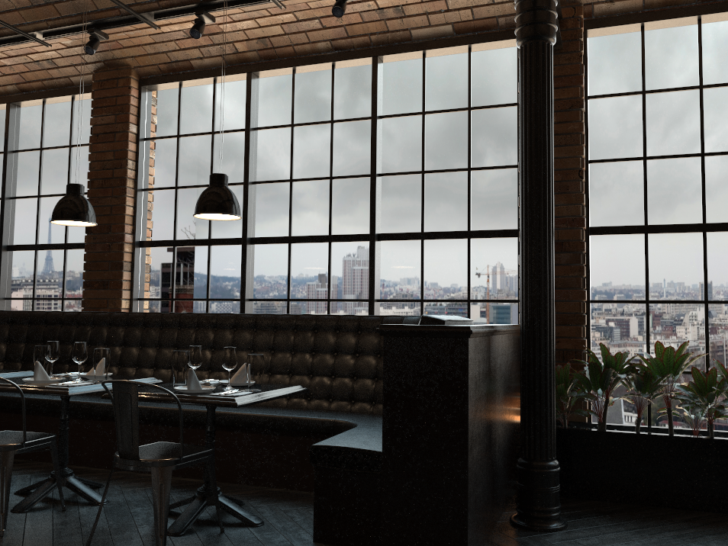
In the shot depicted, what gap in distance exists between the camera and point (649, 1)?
16.4 feet

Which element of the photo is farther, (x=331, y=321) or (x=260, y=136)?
(x=260, y=136)

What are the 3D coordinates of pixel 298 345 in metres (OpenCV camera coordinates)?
(-0.51, 0.56, 5.28)

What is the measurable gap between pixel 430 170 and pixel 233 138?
6.39 ft

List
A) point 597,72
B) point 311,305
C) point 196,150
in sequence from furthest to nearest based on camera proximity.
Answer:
1. point 196,150
2. point 311,305
3. point 597,72

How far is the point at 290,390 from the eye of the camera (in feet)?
13.4

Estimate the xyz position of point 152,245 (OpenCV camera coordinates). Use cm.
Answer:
(-205, -26, 653)

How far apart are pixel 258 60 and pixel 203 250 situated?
183 cm

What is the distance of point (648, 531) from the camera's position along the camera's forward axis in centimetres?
386

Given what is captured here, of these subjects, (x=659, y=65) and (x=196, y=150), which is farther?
(x=196, y=150)

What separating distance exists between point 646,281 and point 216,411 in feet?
10.8

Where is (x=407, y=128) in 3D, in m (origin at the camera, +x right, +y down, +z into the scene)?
(0.37, -1.23, 5.73)

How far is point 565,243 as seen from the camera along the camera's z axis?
502 cm

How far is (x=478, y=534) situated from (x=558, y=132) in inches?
120

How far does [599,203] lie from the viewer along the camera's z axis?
515cm

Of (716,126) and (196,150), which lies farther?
(196,150)

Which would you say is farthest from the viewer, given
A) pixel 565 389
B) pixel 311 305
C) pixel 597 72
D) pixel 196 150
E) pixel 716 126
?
pixel 196 150

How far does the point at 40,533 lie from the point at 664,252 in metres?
4.44

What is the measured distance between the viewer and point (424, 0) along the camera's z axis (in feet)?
17.3

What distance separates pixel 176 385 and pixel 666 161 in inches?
150

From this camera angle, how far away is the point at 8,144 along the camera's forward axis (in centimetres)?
720

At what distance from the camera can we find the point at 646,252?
5.00m

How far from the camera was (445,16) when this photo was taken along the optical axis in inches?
213
